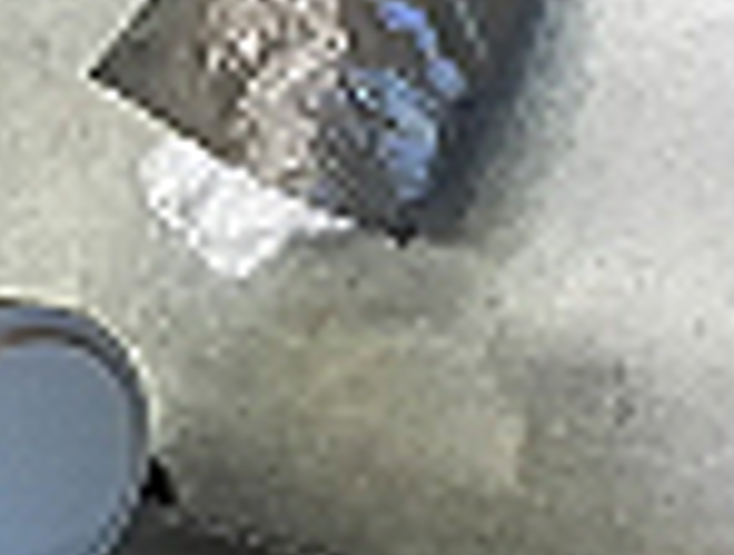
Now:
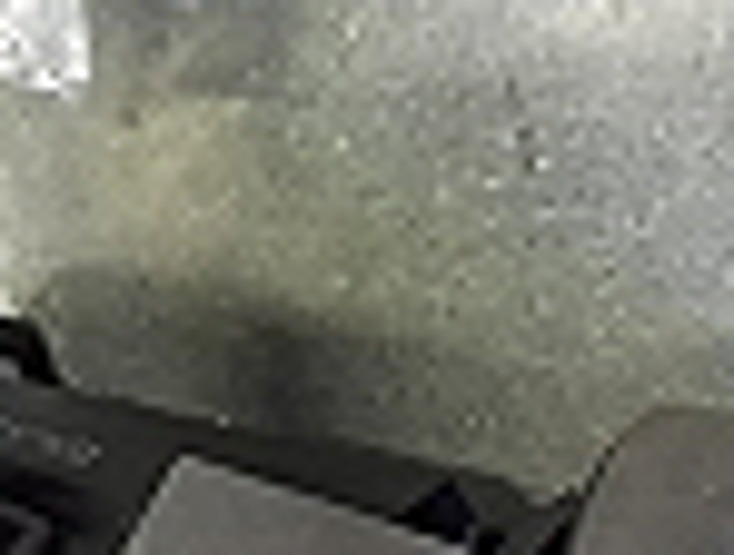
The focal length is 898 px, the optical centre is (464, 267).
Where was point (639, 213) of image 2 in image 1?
[697, 463]
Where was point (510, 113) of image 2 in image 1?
[615, 383]
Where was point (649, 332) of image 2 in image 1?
[694, 545]
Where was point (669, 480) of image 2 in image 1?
out of view
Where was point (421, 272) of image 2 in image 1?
[528, 480]
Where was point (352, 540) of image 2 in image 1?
out of view
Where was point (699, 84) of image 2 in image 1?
out of view
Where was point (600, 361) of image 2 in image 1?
out of view
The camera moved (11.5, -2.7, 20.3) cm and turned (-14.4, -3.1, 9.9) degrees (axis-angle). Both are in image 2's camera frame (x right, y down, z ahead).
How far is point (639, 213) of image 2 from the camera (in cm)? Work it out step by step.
Match in image 1: (697, 463)
Lens distortion: small
Corrected for the turn = (697, 463) rotated by (14.4, 3.1, -9.9) degrees = (756, 190)
Shift in x = 756 - 639 = 117 px
Pixels from centre = 756 - 464 = 292 px
Depth = (focal length * move right - pixels from centre * move ahead) / shift = (898 * 11.5 - 292 * 20.3) / 117 = (10327 - 5927.6) / 117 = 4399.4 / 117 = 37.6 cm
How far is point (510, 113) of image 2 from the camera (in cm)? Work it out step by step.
Match in image 1: (615, 383)
Lens distortion: small
Corrected for the turn = (615, 383) rotated by (14.4, 3.1, -9.9) degrees = (664, 125)
Shift in x = 664 - 510 = 154 px
Pixels from centre = 664 - 464 = 200 px
Depth = (focal length * move right - pixels from centre * move ahead) / shift = (898 * 11.5 - 200 * 20.3) / 154 = (10327 - 4060) / 154 = 6267 / 154 = 40.7 cm
